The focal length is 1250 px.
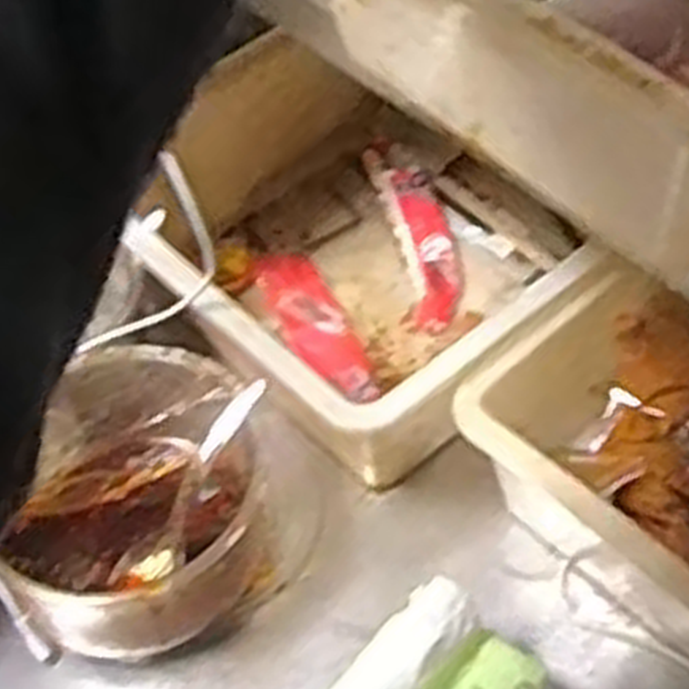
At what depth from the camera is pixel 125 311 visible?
0.825 metres

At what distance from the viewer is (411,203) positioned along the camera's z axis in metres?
0.963

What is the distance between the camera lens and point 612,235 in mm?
538

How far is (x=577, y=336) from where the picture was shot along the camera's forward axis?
77.9 centimetres

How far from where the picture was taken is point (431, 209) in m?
0.958

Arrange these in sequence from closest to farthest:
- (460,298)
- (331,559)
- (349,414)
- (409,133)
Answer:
(349,414) → (331,559) → (460,298) → (409,133)

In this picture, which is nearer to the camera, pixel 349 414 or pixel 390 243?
pixel 349 414

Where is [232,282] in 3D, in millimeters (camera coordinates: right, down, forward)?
(-84, -46, 938)

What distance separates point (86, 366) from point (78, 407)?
0.087ft

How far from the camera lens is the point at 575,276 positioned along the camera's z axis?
0.753m

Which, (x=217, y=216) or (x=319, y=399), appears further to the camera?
(x=217, y=216)

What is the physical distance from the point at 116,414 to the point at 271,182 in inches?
10.93

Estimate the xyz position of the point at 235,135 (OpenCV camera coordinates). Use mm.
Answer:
(-81, -156, 935)

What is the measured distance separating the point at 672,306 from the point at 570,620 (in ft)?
0.695

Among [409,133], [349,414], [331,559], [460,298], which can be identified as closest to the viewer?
[349,414]

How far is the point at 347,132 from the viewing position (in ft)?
3.232

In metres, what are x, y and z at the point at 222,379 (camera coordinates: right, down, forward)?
(-0.076, 0.022, 0.776)

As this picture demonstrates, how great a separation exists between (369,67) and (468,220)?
35.2 cm

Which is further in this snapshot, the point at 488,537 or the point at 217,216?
the point at 217,216

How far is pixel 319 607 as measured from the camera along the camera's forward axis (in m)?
0.760

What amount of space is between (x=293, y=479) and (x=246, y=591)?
0.090 metres

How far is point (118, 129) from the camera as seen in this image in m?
0.254

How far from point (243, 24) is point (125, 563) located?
1.283 feet
